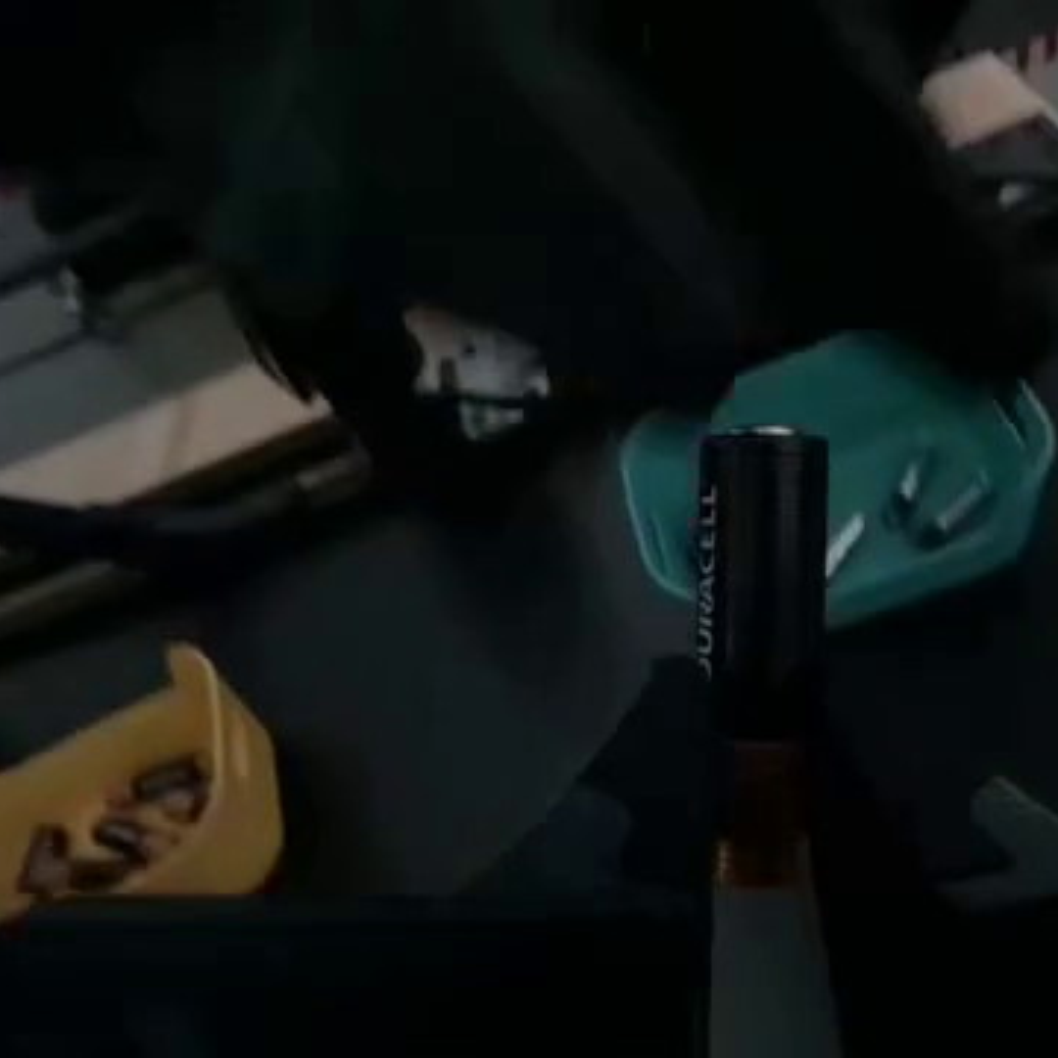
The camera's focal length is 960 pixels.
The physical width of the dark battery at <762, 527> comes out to 14 mm.
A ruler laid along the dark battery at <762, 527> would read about 34 mm.
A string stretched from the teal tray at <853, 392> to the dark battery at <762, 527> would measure 321 mm.
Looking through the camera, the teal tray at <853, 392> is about 412 mm away.
